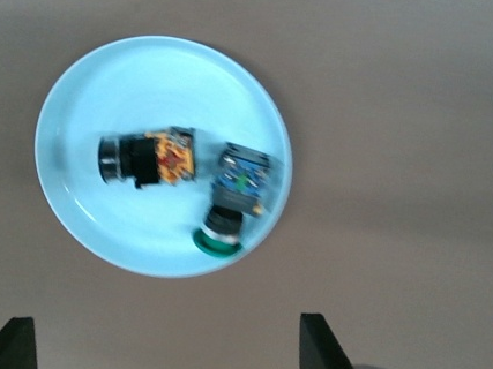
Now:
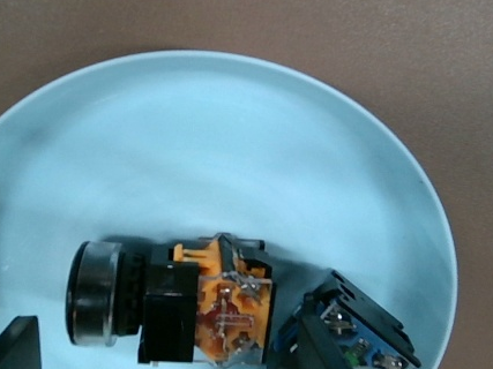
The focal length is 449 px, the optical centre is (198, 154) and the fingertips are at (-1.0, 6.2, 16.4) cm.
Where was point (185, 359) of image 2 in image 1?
[155, 181]
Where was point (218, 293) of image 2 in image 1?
[166, 148]
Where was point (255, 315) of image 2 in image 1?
[186, 157]
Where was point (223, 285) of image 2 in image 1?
[168, 144]
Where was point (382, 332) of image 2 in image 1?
[254, 160]
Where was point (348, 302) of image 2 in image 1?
[234, 153]
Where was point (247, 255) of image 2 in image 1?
[182, 131]
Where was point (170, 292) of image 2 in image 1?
[143, 150]
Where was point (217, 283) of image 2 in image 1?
[165, 143]
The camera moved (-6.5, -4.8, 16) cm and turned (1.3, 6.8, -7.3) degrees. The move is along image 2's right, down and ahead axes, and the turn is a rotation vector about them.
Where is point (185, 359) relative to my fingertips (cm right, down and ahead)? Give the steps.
Same point in image 1: (155, 181)
Lens distortion: small
Without the rotation = (155, 181) rotated by (-1.3, -6.8, 7.3) degrees = (97, 183)
Shift in y = 183 - 359 = -176 px
Pixels from centre = 183 - 154 = 29 px
Depth = (focal length * move down - pixels from centre * move ahead) / shift = (449 * (-4.8) - 29 * 16) / (-176) = (-2155.2 - 464) / (-176) = -2619.2 / (-176) = 14.9 cm
Right of the camera = (x - centre x) * depth / focal length = (185 - 198) * 14.9 / 449 = -0.4 cm
Down from the camera = (y - centre y) * depth / focal length = (359 - 154) * 14.9 / 449 = 6.8 cm
From the fingertips = (right, down, depth) - fingertips = (-0.4, 6.8, 14.9) - (-1.0, 6.2, 16.4) = (0.6, 0.6, -1.5) cm
Would the fingertips close on that exact spot? yes
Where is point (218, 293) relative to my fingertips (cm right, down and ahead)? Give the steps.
Same point in image 1: (166, 148)
Lens distortion: small
Without the rotation = (166, 148) rotated by (-1.3, -6.8, 7.3) degrees = (112, 151)
Shift in y = 151 - 293 = -142 px
Pixels from centre = 151 - 154 = -3 px
Depth = (focal length * move down - pixels from centre * move ahead) / shift = (449 * (-4.8) - (-3) * 16) / (-142) = (-2155.2 - (-48)) / (-142) = -2107.2 / (-142) = 14.8 cm
Right of the camera = (x - centre x) * depth / focal length = (218 - 198) * 14.8 / 449 = 0.7 cm
Down from the camera = (y - centre y) * depth / focal length = (293 - 154) * 14.8 / 449 = 4.6 cm
From the fingertips = (right, down, depth) - fingertips = (0.7, 4.6, 14.8) - (-1.0, 6.2, 16.4) = (1.7, -1.6, -1.6) cm
Would the fingertips close on that exact spot? maybe
